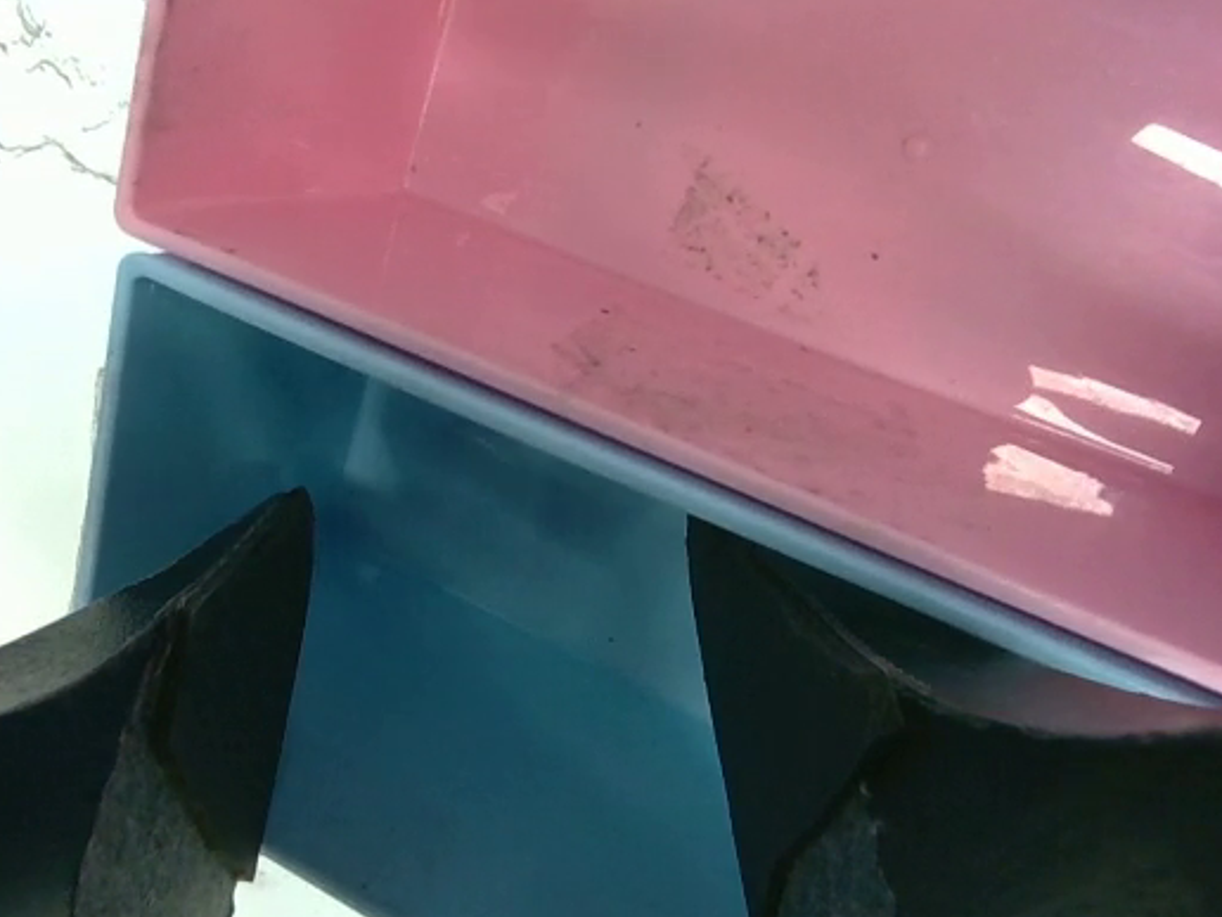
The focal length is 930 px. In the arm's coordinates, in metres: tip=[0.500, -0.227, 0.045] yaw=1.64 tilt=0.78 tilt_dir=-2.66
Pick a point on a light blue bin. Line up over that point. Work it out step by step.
Light blue bin: at (503, 778)
Spot straight below the gripper: (551, 468)
Error right in the image ≈ 0.002 m
Error up in the image ≈ -0.046 m
Image right, in the arm's axes = (cos(yaw), sin(yaw)) = (cos(1.64), sin(1.64)) = (-0.069, 0.998)
Image up, in the arm's axes = (-sin(yaw), cos(yaw)) = (-0.998, -0.069)
Move = error right × image right + error up × image up = 0.002 × (-0.069, 0.998) + (-0.046) × (-0.998, -0.069) = (0.046, 0.005) m
New position = tip + move = (0.500, -0.227) + (0.046, 0.005) = (0.546, -0.222) m
Length of the move = √(0.046² + 0.005²) = 0.046 m
Lined up before moving (within 0.02 m)? 0.046 ≥ 0.02, so no
